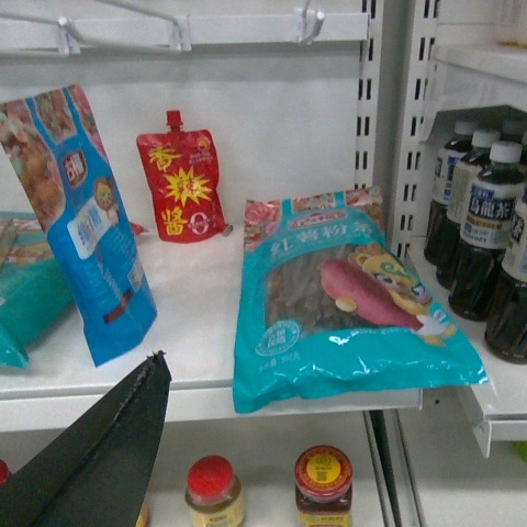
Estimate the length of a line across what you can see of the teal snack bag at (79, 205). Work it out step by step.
Real size ≈ 22.5 cm
Opposite edges: (32, 97), (139, 343)
Size in pixels = √((139 − 32)² + (343 − 97)²) = 268 px
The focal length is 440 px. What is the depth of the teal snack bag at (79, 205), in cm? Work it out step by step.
Distance = focal length × real size ÷ size in pixels = 440 × 22.5 ÷ 268 = 36.9 cm
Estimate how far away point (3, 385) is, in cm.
38.0
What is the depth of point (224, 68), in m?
0.57
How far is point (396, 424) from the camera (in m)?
0.74
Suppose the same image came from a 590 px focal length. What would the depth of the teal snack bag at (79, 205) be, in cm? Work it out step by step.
Distance = focal length × real size ÷ size in pixels = 590 × 22.5 ÷ 268 = 49.5 cm
